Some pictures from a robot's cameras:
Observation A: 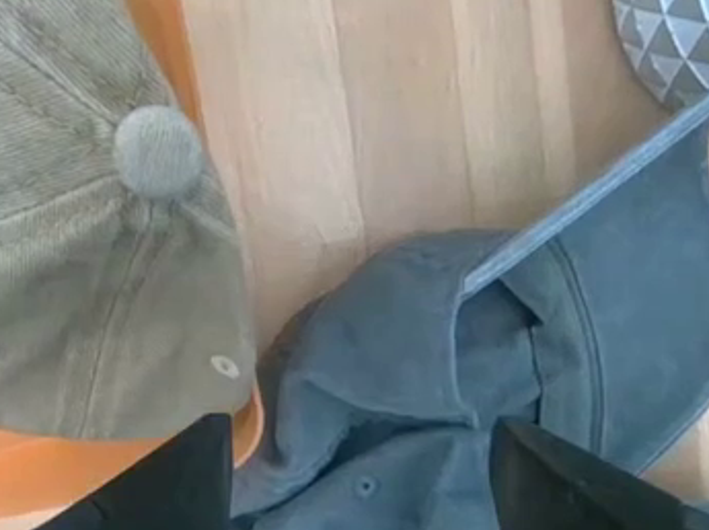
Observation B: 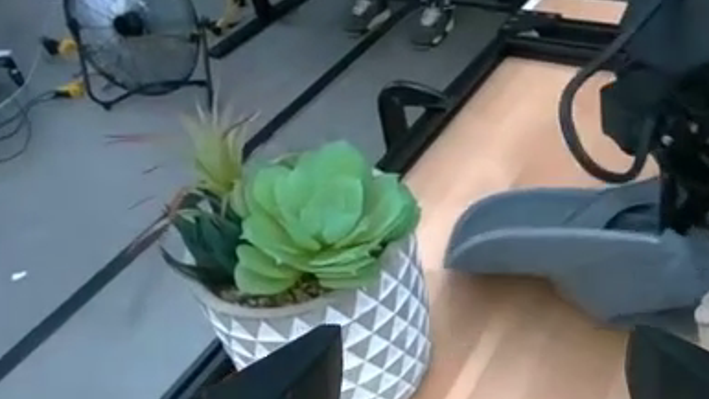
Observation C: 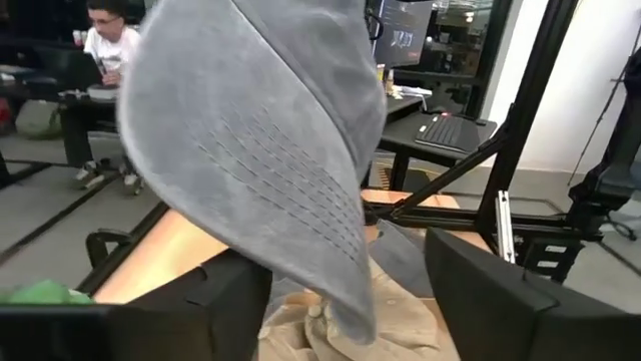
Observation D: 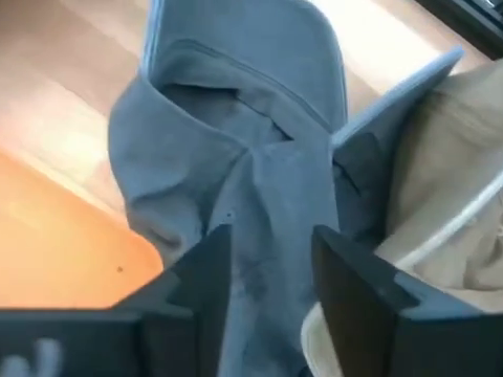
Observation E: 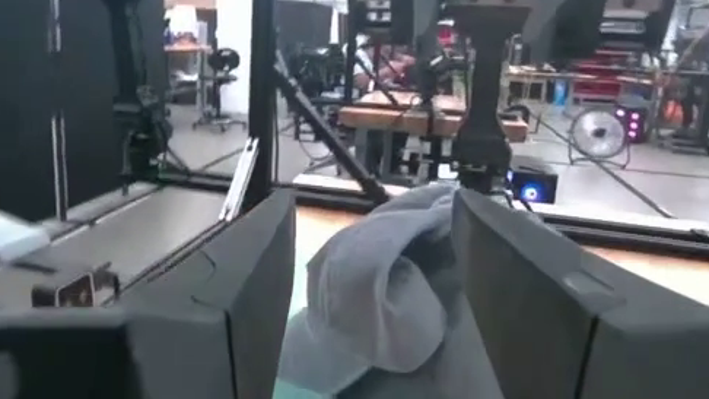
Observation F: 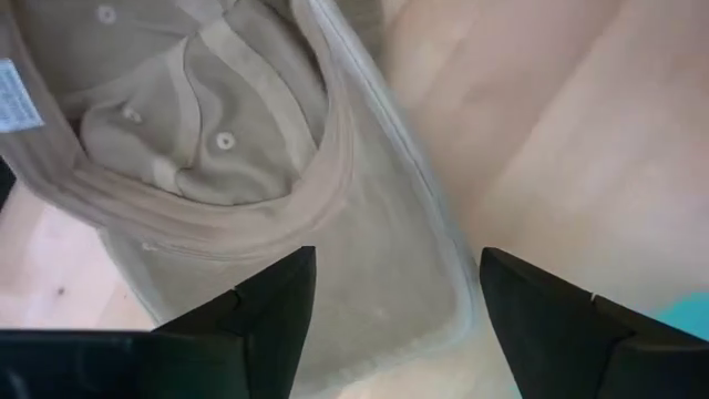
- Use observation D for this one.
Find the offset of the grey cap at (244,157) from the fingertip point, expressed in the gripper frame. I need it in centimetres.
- left 0.9 centimeters, up 0.7 centimeters, forward 7.7 centimeters
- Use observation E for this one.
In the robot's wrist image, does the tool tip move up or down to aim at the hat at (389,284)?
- down
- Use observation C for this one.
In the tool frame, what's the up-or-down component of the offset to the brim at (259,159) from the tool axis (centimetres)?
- up 3.2 centimeters
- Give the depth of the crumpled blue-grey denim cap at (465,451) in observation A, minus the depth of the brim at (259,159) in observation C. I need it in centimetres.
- 14.3 centimeters
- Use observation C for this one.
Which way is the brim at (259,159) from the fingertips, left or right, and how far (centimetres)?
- left 2.7 centimeters
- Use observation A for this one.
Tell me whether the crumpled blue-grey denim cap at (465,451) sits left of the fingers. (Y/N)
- N
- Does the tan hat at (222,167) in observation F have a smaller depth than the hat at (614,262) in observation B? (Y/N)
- Y
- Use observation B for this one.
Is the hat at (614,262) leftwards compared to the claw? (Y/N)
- N
